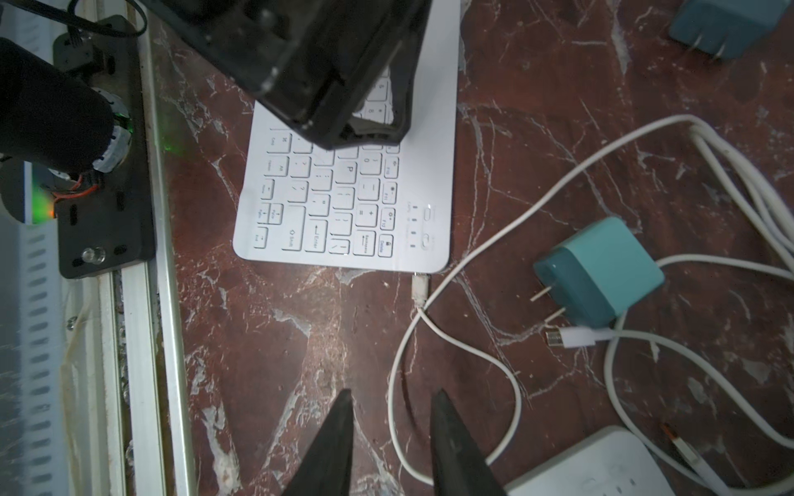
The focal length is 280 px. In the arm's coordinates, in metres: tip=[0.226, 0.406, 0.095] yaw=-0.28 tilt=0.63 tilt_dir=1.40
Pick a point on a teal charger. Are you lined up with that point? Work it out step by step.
Teal charger: pixel (600, 275)
Spot straight below the gripper: (401, 354)
Error right in the image: about 0.104 m
Error up in the image: about 0.044 m
Image right, in the arm's axes = (cos(yaw), sin(yaw)) = (cos(-0.28), sin(-0.28)) = (0.961, -0.276)
Image up, in the arm's axes = (-sin(yaw), cos(yaw)) = (0.276, 0.961)
Move = error right * image right + error up * image up = 0.104 * (0.961, -0.276) + 0.044 * (0.276, 0.961) = (0.112, 0.014) m
New position = tip + move = (0.226, 0.406) + (0.112, 0.014) = (0.338, 0.420) m
Distance to move = sqrt(0.112^2 + 0.014^2) = 0.113 m
Lined up (within 0.02 m)? 0.113 >= 0.02, so no
